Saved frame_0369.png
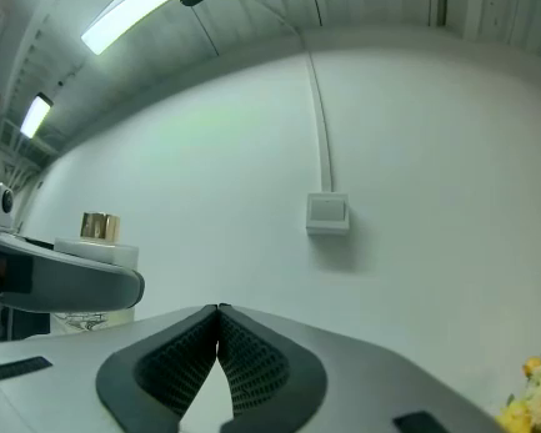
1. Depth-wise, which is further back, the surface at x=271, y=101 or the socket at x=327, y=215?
surface at x=271, y=101
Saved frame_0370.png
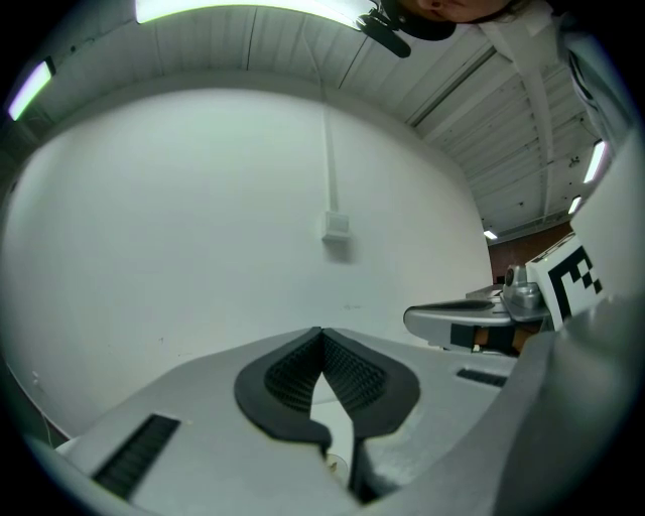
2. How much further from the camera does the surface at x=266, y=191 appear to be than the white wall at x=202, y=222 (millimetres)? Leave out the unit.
89
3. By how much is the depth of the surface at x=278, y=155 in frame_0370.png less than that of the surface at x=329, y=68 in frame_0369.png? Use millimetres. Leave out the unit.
156
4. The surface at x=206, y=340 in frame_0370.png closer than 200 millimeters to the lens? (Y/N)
N
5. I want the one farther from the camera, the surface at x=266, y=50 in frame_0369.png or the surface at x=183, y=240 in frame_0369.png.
surface at x=266, y=50 in frame_0369.png
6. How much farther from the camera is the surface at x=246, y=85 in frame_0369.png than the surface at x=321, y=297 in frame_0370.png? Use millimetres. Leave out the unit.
271
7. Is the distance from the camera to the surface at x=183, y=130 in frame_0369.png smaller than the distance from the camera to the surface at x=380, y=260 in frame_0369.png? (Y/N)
N
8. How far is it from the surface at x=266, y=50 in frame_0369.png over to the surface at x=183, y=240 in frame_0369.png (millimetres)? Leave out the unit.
1036
